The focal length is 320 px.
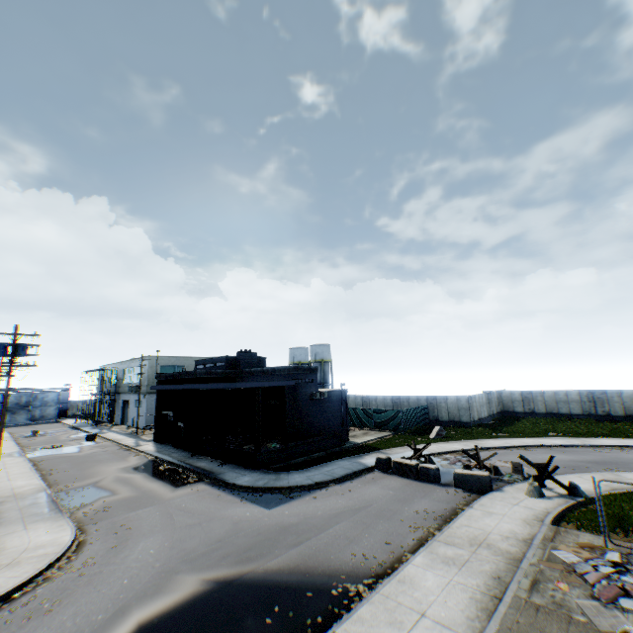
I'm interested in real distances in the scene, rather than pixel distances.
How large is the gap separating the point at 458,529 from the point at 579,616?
15.6ft

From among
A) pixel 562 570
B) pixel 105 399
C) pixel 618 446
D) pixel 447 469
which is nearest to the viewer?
pixel 562 570

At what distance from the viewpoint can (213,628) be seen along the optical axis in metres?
8.10

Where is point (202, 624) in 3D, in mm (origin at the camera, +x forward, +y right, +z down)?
(8250, -2978, 8031)

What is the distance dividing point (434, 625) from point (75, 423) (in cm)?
6485

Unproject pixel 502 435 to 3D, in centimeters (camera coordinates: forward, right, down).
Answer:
(3056, 1800, 1151)

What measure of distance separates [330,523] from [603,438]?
27781 mm

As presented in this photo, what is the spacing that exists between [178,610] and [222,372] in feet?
74.1

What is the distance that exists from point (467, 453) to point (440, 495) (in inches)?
162

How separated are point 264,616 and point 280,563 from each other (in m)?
2.49

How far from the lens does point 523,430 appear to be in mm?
32062

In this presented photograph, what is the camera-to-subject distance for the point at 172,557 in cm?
1152

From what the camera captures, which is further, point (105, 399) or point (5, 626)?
point (105, 399)

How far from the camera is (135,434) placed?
130 ft

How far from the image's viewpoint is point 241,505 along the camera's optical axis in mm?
16047

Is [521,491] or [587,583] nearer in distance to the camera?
[587,583]

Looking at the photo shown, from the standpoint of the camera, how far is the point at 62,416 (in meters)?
63.2

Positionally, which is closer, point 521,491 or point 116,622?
point 116,622

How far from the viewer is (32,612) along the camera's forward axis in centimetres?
891

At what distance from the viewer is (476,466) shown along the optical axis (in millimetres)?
19406

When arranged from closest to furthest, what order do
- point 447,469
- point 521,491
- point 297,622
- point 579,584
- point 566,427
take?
point 297,622
point 579,584
point 521,491
point 447,469
point 566,427

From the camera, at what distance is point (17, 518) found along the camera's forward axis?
15.0 metres

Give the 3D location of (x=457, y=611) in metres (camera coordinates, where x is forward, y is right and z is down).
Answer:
(8.09, 3.60, 7.54)
